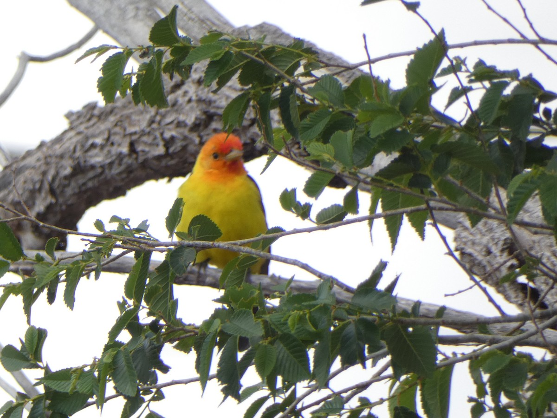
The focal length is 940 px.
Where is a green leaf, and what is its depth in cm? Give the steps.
Position in the image: (468, 155)
Edges: (434, 145), (498, 167)
Size in pixels = sqrt((498 - 434)**2 + (167 - 145)**2) = 68 px
Physical size ~ 4.2 cm
Distance from the camera = focal length * physical size / size in pixels = 940 * 4.2 / 68 = 58.1 cm
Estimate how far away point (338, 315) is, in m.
0.575
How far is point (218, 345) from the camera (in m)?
0.582
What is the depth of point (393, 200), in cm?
63.0
